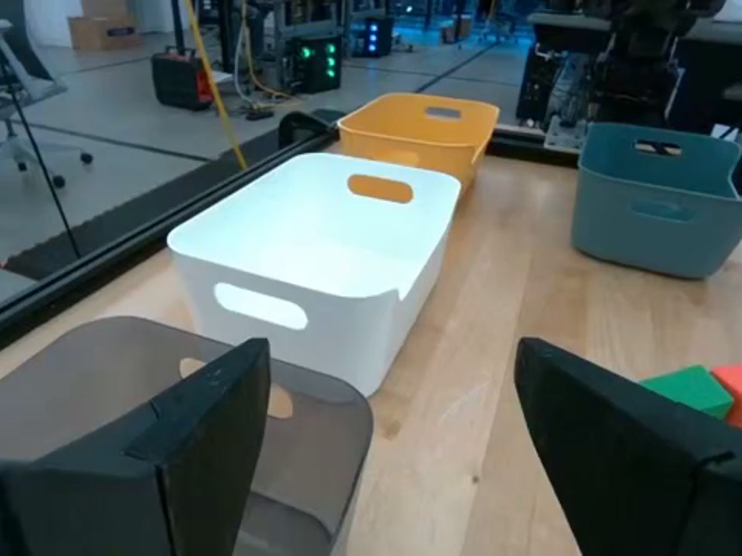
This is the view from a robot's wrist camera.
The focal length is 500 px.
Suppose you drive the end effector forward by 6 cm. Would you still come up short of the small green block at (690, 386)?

yep

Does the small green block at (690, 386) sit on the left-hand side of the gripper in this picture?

nope

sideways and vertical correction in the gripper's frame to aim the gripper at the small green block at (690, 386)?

right by 18.3 cm; down by 9.5 cm

